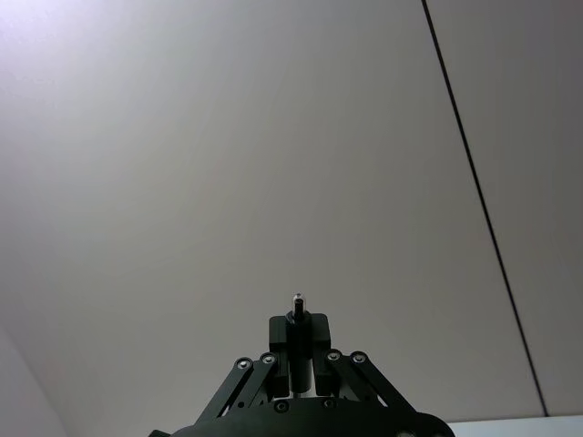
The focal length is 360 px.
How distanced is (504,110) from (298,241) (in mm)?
296

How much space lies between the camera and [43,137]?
0.592 m

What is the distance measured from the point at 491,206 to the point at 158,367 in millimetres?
637

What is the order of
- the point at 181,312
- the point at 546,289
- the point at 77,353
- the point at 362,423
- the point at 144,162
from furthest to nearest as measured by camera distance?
the point at 77,353
the point at 181,312
the point at 144,162
the point at 546,289
the point at 362,423

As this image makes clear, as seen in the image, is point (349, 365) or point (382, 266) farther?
point (382, 266)

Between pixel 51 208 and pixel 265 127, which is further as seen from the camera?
pixel 51 208

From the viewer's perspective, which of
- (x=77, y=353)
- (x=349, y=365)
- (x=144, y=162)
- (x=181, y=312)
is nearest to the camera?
(x=349, y=365)

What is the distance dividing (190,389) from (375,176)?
1.747 feet

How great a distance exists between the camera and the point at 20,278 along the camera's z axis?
0.728 meters

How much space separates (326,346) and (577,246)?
40.5 cm

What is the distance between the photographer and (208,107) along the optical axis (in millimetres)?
490

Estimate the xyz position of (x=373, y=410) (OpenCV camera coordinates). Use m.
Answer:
(0.026, 0.058, 0.108)

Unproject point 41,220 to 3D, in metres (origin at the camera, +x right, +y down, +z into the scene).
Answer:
(-0.457, 0.003, 0.655)

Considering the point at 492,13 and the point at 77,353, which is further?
the point at 77,353

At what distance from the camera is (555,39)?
0.352 meters

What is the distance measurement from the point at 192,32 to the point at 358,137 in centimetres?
25.5

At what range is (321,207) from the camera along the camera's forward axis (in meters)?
0.486

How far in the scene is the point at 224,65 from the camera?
0.463 metres

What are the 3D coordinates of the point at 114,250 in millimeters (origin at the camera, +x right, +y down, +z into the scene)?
(-307, 56, 626)

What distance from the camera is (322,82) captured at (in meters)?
0.435

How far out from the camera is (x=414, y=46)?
0.392m

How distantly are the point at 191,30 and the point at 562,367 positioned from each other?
0.646 meters

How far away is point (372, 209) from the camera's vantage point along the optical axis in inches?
18.35
